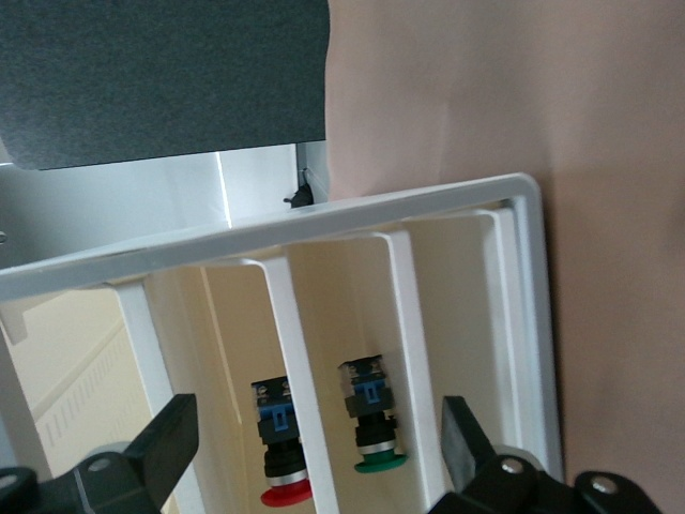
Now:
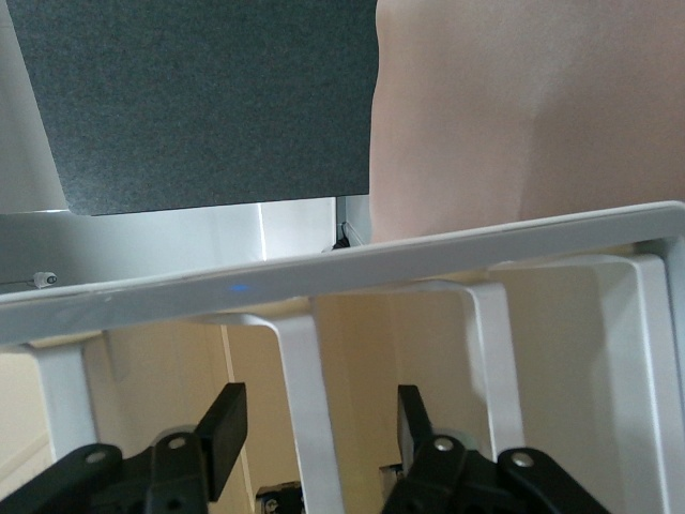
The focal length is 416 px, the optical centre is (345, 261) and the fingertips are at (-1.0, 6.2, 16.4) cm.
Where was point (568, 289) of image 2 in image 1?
[461, 232]
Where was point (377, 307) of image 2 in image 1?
[328, 249]
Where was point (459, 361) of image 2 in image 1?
[384, 286]
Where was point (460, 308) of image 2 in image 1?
[383, 248]
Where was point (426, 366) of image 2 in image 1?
[363, 288]
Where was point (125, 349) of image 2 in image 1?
[164, 284]
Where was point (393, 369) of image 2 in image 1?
[342, 289]
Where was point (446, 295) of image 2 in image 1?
[373, 239]
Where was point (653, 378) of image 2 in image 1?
[507, 294]
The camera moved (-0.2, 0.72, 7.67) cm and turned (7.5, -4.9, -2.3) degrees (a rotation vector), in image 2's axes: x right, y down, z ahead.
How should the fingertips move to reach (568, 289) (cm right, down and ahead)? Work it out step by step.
Same point in image 1: (461, 232)
Lens distortion: small
Corrected for the turn = (461, 232) rotated by (-7.5, 4.9, 2.3) degrees = (500, 292)
Disparity in x = 500 - 568 = -68 px
Pixels from centre = 500 - 345 = 155 px
Depth = (focal length * move right - pixels from centre * move ahead) / disparity = (416 * (-0.2) - 155 * 7.67) / (-68) = (-83.2 - 1188.85) / (-68) = -1272.05 / (-68) = 18.7 cm
Right of the camera = (x - centre x) * depth / focal length = (568 - 345) * 18.7 / 416 = 10.0 cm
Down from the camera = (y - centre y) * depth / focal length = (289 - 261) * 18.7 / 416 = 1.3 cm
From the fingertips = (right, down, depth) - fingertips = (10.0, 1.3, 18.7) - (-1.0, 6.2, 16.4) = (11.0, -4.9, 2.3) cm
Would the fingertips close on that exact spot? no
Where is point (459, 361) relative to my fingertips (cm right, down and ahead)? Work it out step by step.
Same point in image 1: (384, 286)
Lens distortion: small
Corrected for the turn = (384, 286) rotated by (-7.5, 4.9, 2.3) degrees = (419, 344)
Disparity in x = 419 - 459 = -40 px
Pixels from centre = 419 - 345 = 74 px
Depth = (focal length * move right - pixels from centre * move ahead) / disparity = (416 * (-0.2) - 74 * 7.67) / (-40) = (-83.2 - 567.58) / (-40) = -650.78 / (-40) = 16.3 cm
Right of the camera = (x - centre x) * depth / focal length = (459 - 345) * 16.3 / 416 = 4.5 cm
Down from the camera = (y - centre y) * depth / focal length = (361 - 261) * 16.3 / 416 = 3.9 cm
From the fingertips = (right, down, depth) - fingertips = (4.5, 3.9, 16.3) - (-1.0, 6.2, 16.4) = (5.5, -2.3, -0.1) cm
Would the fingertips close on that exact spot? no
